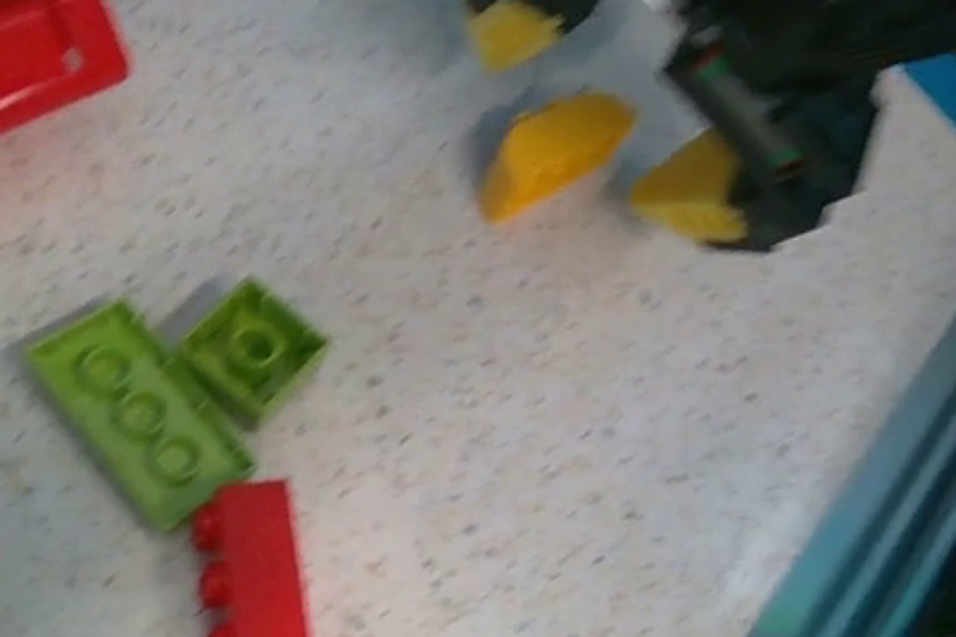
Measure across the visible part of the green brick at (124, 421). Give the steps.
True span ≈ 3.3 cm
Edge pixels: (89, 449), (186, 373)
Span in the image = √((186 − 89)² + (449 − 373)²) = 123 px
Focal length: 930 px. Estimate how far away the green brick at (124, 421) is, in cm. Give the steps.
Depth = focal length × true span ÷ span in the image = 930 × 3.3 ÷ 123 = 25.0 cm
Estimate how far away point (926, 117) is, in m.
0.48
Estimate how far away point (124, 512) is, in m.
0.26
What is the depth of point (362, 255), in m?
0.32
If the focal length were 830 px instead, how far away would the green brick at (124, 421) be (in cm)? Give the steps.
Depth = focal length × true span ÷ span in the image = 830 × 3.3 ÷ 123 = 22.3 cm
